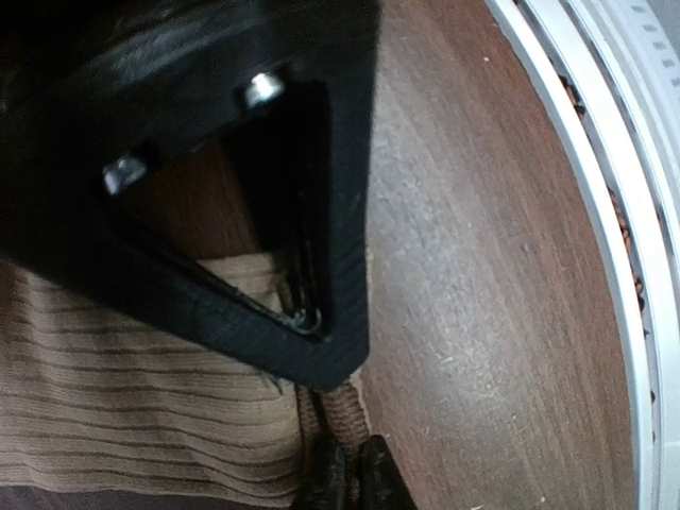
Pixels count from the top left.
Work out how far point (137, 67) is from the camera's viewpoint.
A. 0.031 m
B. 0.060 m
A. 0.031 m
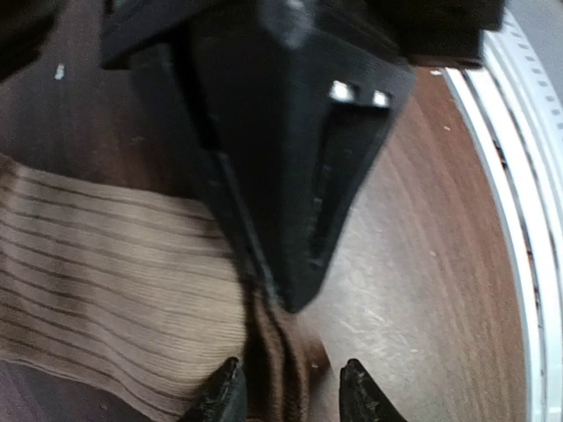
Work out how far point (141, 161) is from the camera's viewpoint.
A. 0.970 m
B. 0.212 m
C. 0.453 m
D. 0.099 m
D. 0.099 m
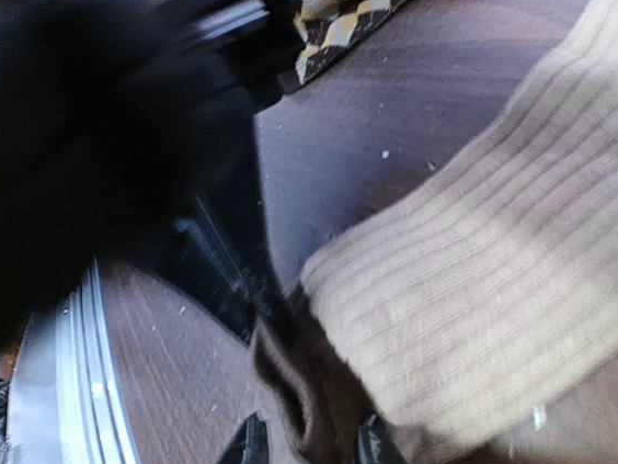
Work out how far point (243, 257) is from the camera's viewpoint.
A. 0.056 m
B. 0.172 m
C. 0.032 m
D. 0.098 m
D. 0.098 m
